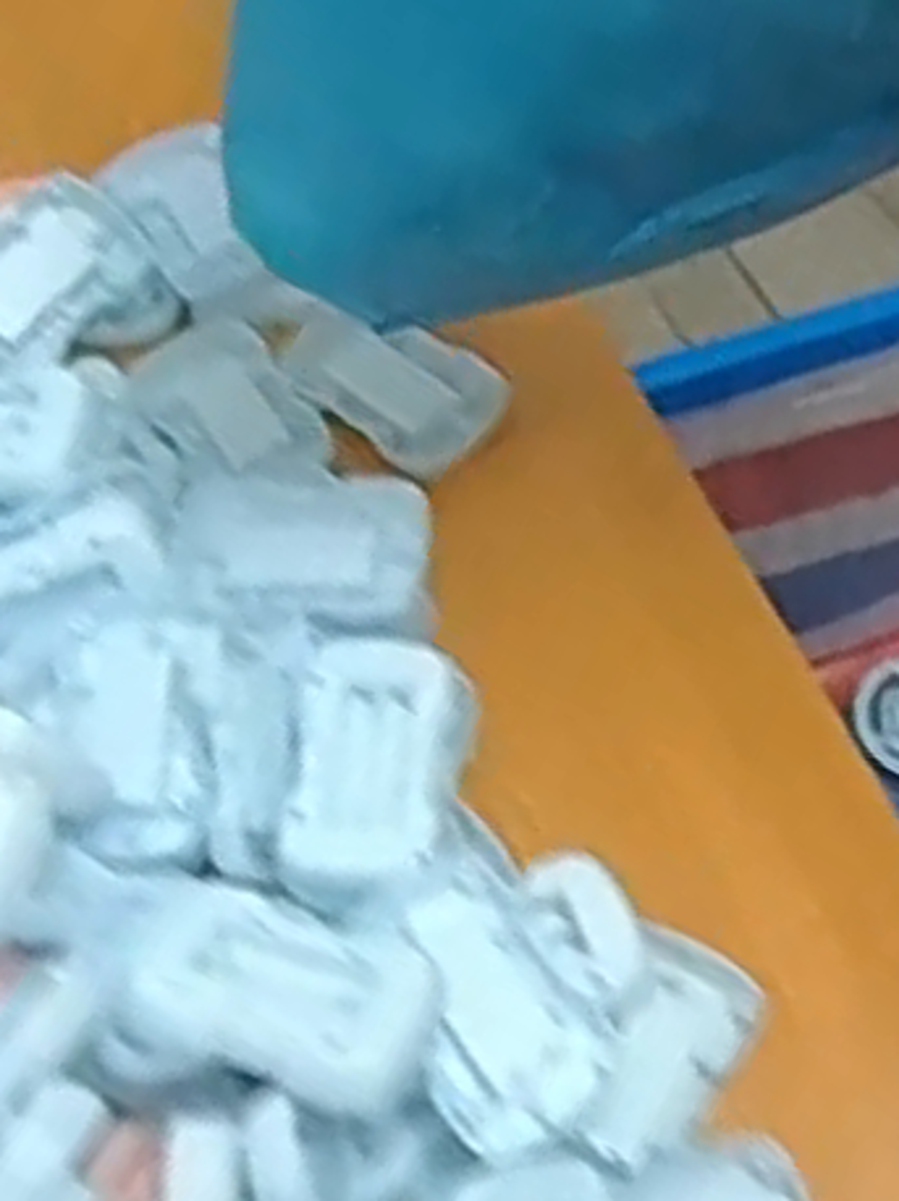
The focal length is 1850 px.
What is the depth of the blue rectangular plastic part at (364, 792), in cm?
61.7
